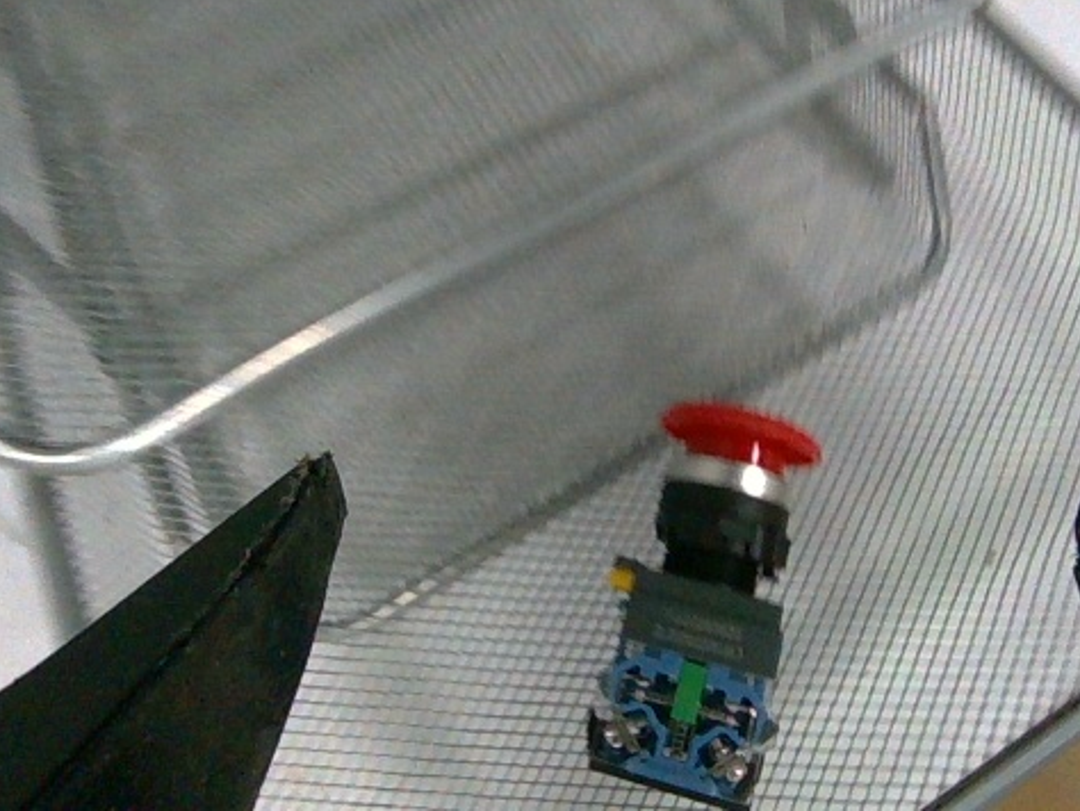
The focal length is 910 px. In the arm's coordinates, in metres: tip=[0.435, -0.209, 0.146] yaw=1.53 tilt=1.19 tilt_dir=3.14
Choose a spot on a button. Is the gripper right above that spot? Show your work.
Button: at (714, 632)
Where the gripper would land: (684, 720)
Error right in the image ~ 0.007 m
Error up in the image ~ 0.017 m
Image right, in the arm's axes = (cos(yaw), sin(yaw)) = (cos(1.53), sin(1.53)) = (0.041, 0.999)
Image up, in the arm's axes = (-sin(yaw), cos(yaw)) = (-0.999, 0.041)
Move = error right * image right + error up * image up = 0.007 * (0.041, 0.999) + 0.017 * (-0.999, 0.041) = (-0.017, 0.008) m
Goal = tip + move = (0.435, -0.209) + (-0.017, 0.008) = (0.418, -0.201) m
Length of the move = sqrt((-0.017)**2 + 0.008**2) = 0.019 m
Lined up (within 0.02 m)? 0.019 < 0.02, so yes
